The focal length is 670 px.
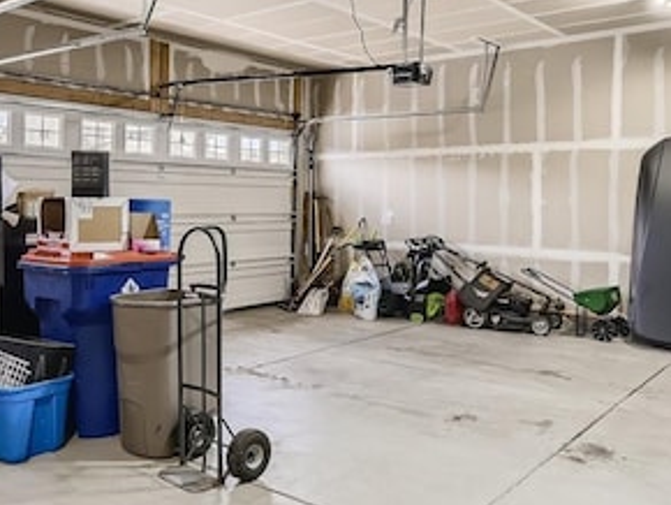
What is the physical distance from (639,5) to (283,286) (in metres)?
5.05

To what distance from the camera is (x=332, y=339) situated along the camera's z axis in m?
6.64

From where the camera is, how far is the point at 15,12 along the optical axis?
5.53m

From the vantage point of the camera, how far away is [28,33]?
5.61 m

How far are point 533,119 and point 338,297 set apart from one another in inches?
123

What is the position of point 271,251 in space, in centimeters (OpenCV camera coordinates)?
(-86, -4, 861)

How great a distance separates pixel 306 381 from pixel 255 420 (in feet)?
3.15

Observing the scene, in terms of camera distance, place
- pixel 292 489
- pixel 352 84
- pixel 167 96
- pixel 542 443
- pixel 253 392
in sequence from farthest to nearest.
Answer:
1. pixel 352 84
2. pixel 167 96
3. pixel 253 392
4. pixel 542 443
5. pixel 292 489

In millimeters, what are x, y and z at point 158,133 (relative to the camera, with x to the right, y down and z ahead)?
(-1947, -1305, 7022)

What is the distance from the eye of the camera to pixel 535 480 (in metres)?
3.41

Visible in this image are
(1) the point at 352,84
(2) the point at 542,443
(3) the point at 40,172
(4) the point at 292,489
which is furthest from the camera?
(1) the point at 352,84

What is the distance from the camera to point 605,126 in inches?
287

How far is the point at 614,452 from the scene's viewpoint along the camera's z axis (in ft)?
12.6

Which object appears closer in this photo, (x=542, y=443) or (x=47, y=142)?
(x=542, y=443)

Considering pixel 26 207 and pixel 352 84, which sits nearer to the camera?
pixel 26 207

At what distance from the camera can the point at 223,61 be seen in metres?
7.69

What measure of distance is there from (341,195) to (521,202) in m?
2.38

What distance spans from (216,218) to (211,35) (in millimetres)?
2118

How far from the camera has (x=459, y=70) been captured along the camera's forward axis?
26.5 feet

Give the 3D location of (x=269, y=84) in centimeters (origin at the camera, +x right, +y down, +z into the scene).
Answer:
(-88, -218, 843)

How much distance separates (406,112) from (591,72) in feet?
7.01

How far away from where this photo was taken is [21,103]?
5.63 metres

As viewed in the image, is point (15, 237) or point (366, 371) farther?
point (366, 371)
